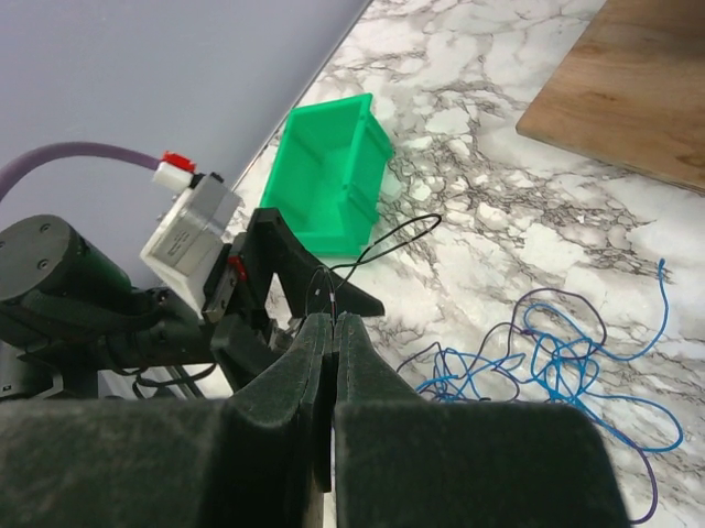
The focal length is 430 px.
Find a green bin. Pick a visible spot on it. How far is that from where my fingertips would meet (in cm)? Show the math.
Where the fingertips would meet: at (337, 323), depth ≈ 14.9 cm
Green bin: at (334, 153), depth ≈ 59.0 cm
Forward = object depth - fingertip depth = 59.0 - 14.9 = 44.1 cm
Right of the fingertips ≈ -2.3 cm
Down from the fingertips ≈ -17.4 cm
Distance = √(forward² + right² + down²) = √(44.1² + (-2.3)² + (-17.4)²) = 47.5 cm
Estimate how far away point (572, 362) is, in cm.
36.2
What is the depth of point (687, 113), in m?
0.378
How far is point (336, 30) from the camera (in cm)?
73.9
